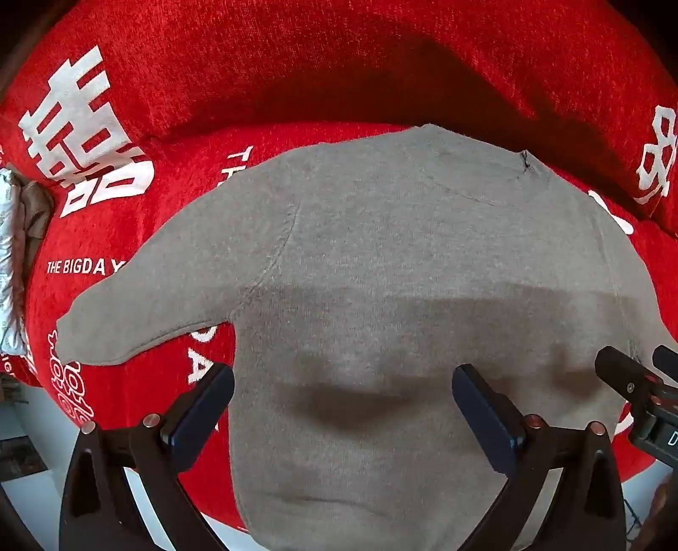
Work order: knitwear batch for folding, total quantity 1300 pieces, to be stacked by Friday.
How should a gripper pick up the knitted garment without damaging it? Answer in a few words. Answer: Pinch gently and avoid stretching it.
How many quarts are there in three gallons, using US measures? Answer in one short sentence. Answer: There are 12 quarts in three US gallons.
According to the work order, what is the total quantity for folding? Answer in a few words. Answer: 1300 pieces
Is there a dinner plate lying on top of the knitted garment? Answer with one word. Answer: No
In this image, is the spot at column 405, row 387 over 0.2m away from the camera? Answer: No.
Next: the small grey knitted sweater at column 381, row 254 or the spot at column 367, row 431, which is closer to the camera? Answer: spot at column 367, row 431
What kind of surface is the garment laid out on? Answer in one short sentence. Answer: It is lying on a red fabric cover with white lettering and characters.
